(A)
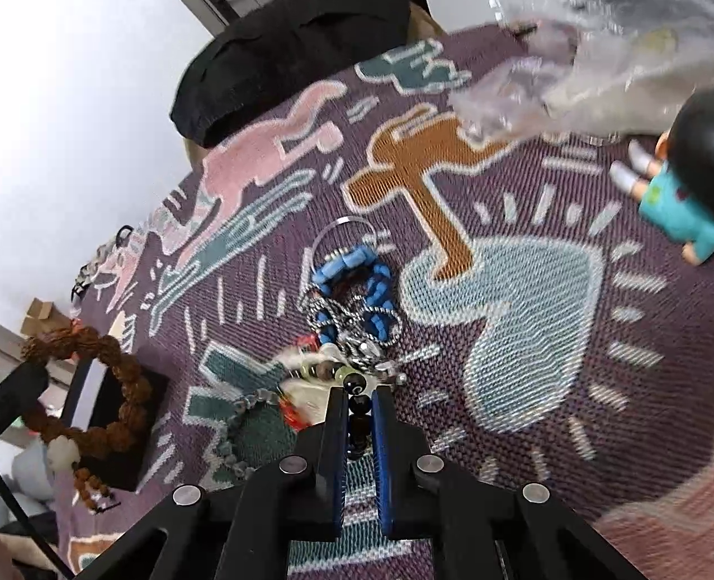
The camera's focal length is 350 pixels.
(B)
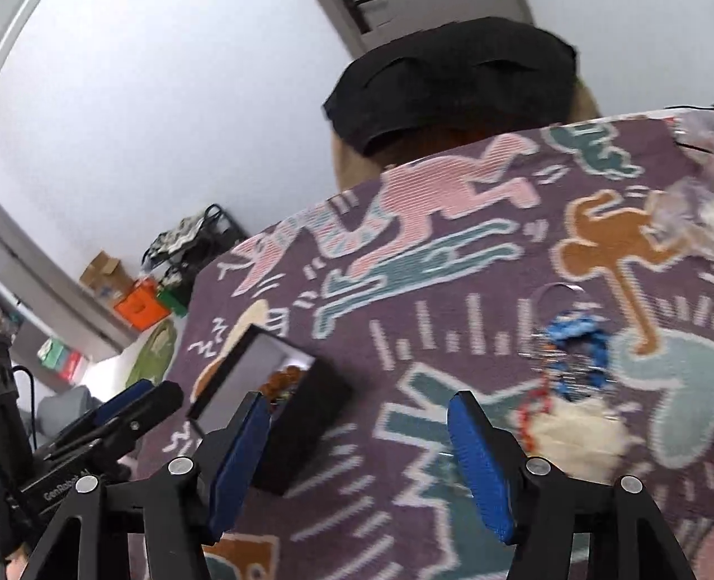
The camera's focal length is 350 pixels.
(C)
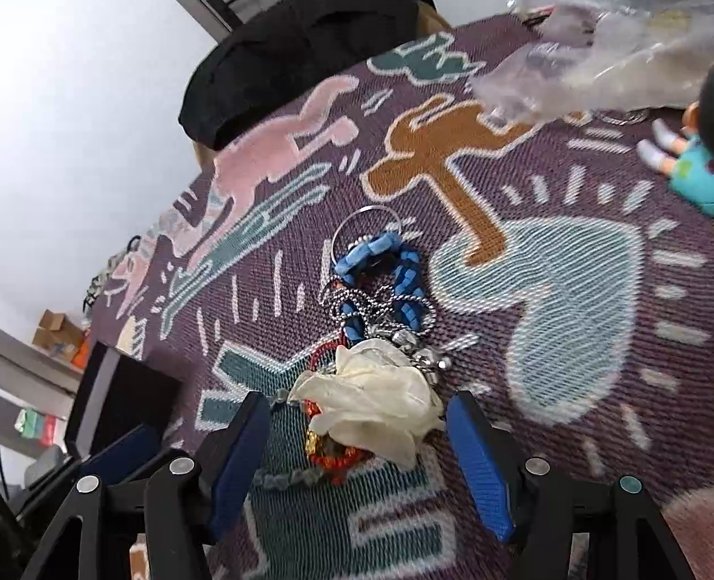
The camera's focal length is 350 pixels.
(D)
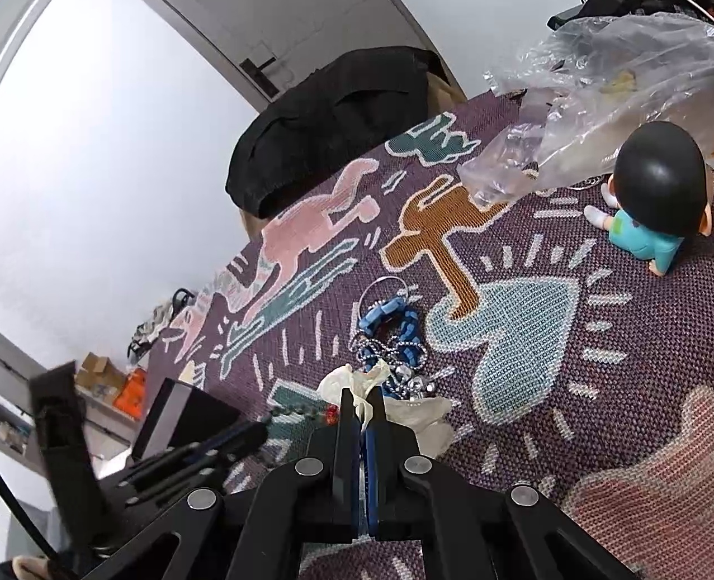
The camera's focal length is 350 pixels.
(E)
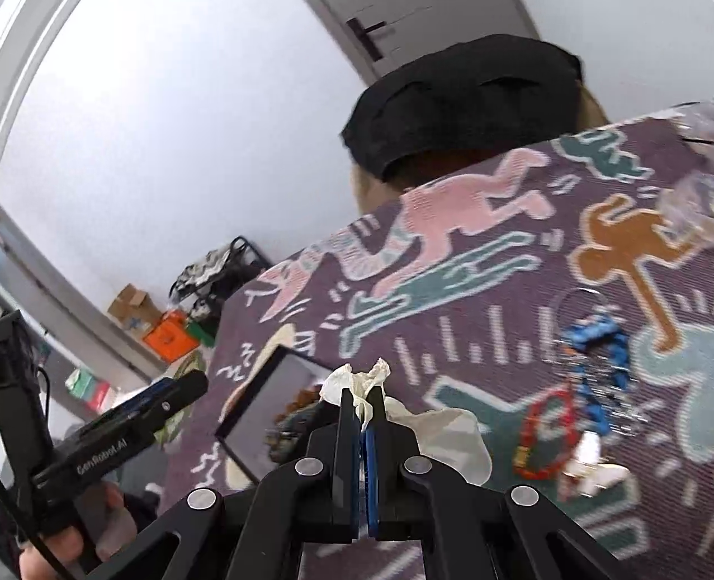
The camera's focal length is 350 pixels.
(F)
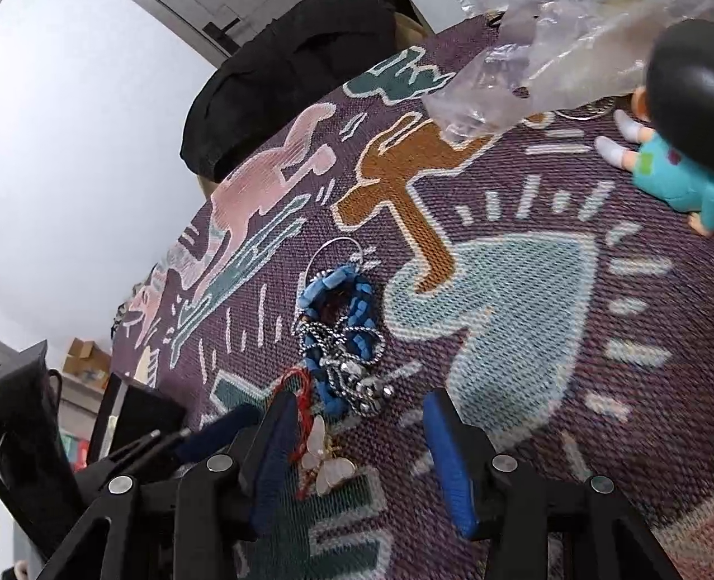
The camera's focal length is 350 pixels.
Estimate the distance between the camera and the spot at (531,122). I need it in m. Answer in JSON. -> {"estimate_m": 0.189}
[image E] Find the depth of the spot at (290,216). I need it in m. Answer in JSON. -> {"estimate_m": 1.848}
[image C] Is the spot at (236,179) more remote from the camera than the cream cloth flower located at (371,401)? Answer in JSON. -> {"estimate": true}
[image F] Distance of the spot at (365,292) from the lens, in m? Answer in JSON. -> {"estimate_m": 0.191}
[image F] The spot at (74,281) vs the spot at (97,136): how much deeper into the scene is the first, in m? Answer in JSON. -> {"estimate_m": 0.440}
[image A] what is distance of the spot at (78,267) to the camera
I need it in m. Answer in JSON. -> {"estimate_m": 1.653}
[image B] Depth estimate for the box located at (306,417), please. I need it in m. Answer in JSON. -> {"estimate_m": 0.250}
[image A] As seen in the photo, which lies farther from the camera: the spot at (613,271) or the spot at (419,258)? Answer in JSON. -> {"estimate": "spot at (419,258)"}
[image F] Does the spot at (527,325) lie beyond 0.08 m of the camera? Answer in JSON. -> {"estimate": true}
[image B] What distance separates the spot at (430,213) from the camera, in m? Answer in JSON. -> {"estimate_m": 0.396}
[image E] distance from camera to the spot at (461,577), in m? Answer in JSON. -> {"estimate_m": 0.041}
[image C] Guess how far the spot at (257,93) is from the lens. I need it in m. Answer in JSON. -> {"estimate_m": 0.485}
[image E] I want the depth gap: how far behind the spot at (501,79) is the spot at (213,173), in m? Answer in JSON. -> {"estimate_m": 1.190}
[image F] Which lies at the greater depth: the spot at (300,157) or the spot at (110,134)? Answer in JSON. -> {"estimate": "spot at (110,134)"}
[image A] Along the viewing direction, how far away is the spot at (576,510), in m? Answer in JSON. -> {"estimate_m": 0.094}
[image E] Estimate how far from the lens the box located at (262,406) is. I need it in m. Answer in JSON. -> {"estimate_m": 0.317}
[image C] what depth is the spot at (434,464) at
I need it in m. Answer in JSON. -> {"estimate_m": 0.127}
